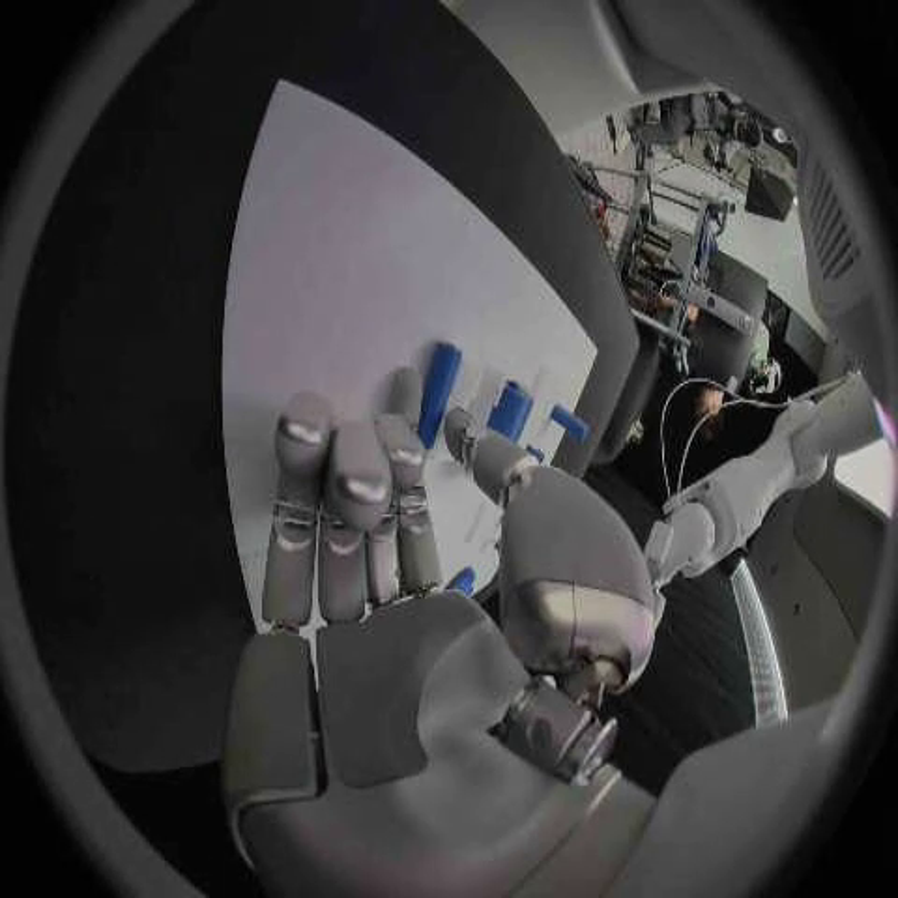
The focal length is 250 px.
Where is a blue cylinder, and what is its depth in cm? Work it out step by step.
Pixel: (509, 416)
Edge pixels: (496, 402), (526, 418)
Size in pixels = sqrt((526 - 496)^2 + (418 - 402)^2) = 34 px
True size: about 2.2 cm
Distance = focal length * true size / size in pixels = 250 * 2.2 / 34 = 16.2 cm
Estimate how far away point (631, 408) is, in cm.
109.7
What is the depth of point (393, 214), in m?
0.087
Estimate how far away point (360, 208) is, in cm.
7.8
